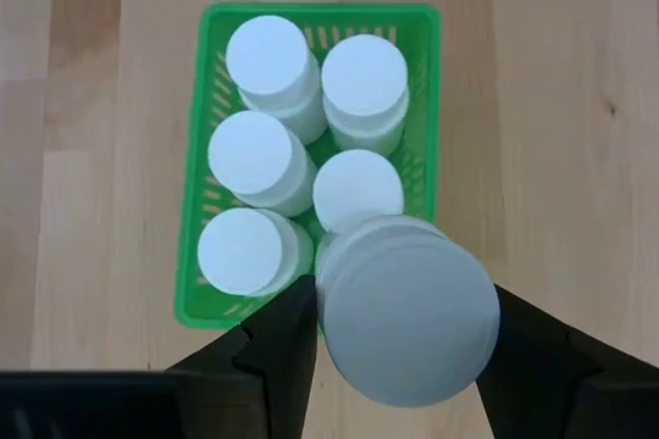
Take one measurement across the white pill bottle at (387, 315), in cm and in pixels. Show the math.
Actual size ≈ 3.5 cm
Opposite edges: (324, 337), (490, 281)
Size in pixels = √((490 − 324)² + (337 − 281)²) = 175 px
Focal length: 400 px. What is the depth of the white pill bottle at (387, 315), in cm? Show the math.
Depth = focal length × actual size / size in pixels = 400 × 3.5 / 175 = 8.0 cm
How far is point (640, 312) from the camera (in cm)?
21.4
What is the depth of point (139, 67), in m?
0.250
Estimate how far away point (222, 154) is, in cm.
16.3
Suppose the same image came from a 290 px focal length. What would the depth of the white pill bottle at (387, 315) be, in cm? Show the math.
Depth = focal length × actual size / size in pixels = 290 × 3.5 / 175 = 5.8 cm
